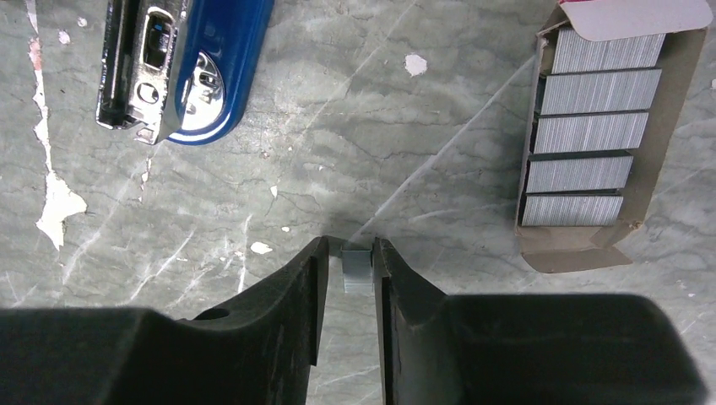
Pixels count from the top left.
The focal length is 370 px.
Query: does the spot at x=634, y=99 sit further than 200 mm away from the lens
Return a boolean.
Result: False
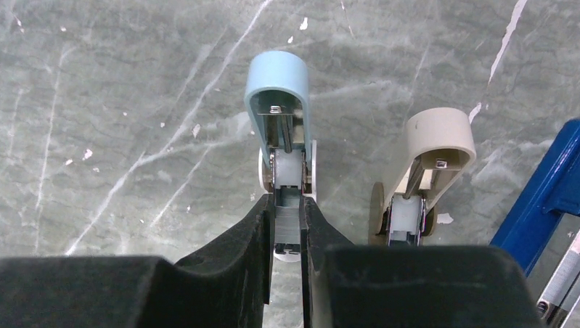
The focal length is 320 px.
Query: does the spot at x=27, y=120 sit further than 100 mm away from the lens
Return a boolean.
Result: True
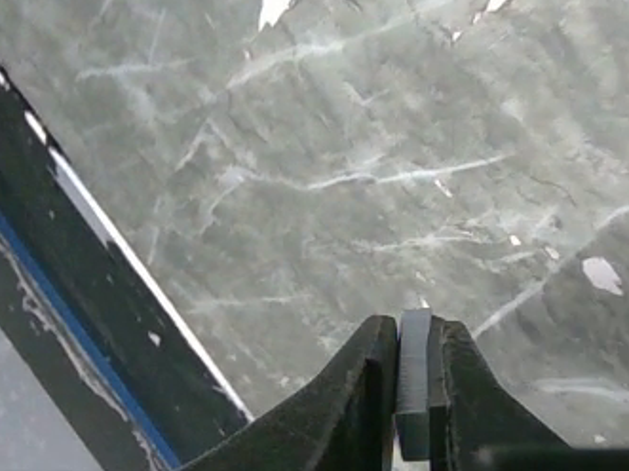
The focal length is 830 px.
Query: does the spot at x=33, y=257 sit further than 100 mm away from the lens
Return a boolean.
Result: True
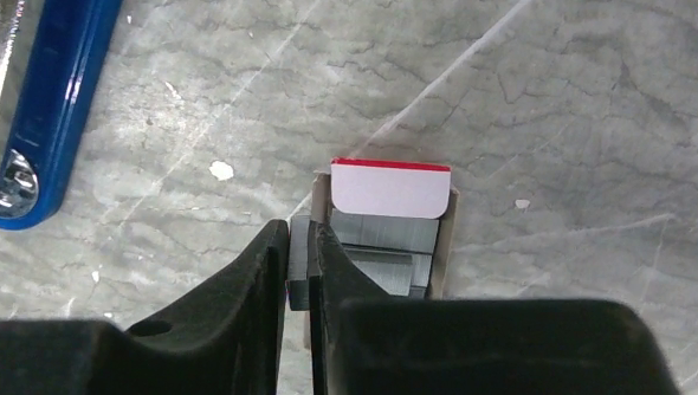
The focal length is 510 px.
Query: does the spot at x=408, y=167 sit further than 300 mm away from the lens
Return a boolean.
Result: False
